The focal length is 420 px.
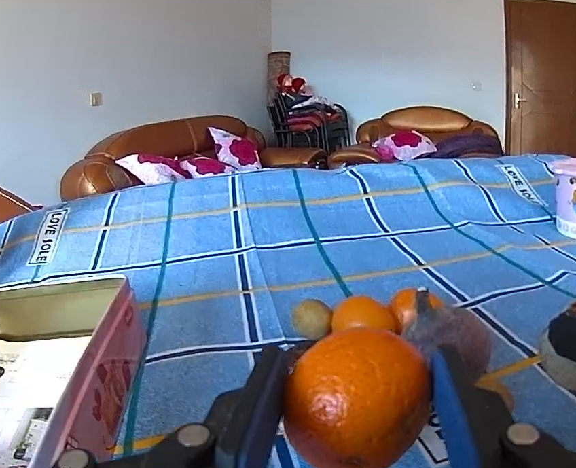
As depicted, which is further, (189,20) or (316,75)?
(316,75)

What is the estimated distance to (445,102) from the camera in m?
3.939

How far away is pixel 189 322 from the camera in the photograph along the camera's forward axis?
0.298 m

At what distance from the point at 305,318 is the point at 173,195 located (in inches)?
11.68

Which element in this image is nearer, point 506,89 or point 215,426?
point 215,426

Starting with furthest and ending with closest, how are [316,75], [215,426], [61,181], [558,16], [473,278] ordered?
[316,75], [558,16], [61,181], [473,278], [215,426]

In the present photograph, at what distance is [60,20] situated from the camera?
7.154ft

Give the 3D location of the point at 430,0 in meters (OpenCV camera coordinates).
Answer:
(1.393, -2.497, 3.699)

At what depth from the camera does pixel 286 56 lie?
4495 mm

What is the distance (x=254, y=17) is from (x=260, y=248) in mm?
4458

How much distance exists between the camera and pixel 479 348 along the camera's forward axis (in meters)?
0.183

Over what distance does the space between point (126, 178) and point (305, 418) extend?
249.2 centimetres

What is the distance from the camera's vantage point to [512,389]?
0.189m

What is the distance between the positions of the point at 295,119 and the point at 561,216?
3.816 meters

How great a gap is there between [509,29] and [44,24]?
162.38 inches

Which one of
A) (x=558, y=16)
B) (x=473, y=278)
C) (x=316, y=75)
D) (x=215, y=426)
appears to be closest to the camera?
(x=215, y=426)

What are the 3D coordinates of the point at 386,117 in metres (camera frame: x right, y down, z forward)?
(0.936, -1.142, 3.861)

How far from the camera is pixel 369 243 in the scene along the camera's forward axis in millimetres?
413

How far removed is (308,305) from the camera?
266mm

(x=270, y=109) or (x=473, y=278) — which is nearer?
(x=473, y=278)

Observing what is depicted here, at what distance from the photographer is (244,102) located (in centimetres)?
416.4

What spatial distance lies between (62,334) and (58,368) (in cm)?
4.8

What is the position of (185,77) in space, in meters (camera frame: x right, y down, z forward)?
(-0.931, -1.352, 3.372)
